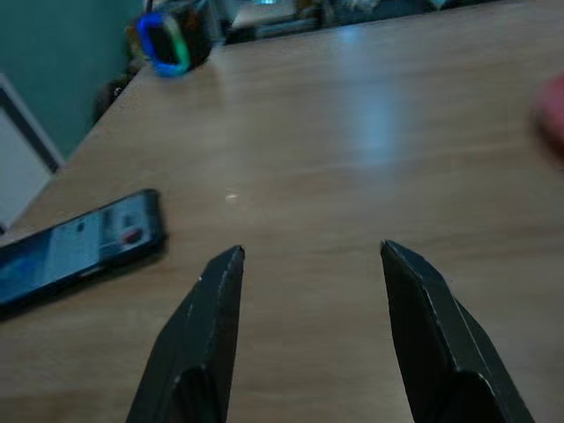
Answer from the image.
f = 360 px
Question: How far from the camera would you say the phone @ 76,245 is?
Answer: 28 centimeters

Question: How far from the camera would you say point 153,296 is?
Answer: 24 centimeters

Question: Quick one: how much further out is point 183,34 than point 401,307?
Answer: 45 centimeters

Question: Next, the distance between point 413,176 and the phone @ 76,245.
Answer: 27 centimeters

Question: How far does point 310,155 sit from point 401,307?
Answer: 26 centimeters

Question: Point 413,176 — depth?
Answer: 29 centimeters

Question: Distance of point 183,34 relative to point 148,68?
Answer: 11 centimeters

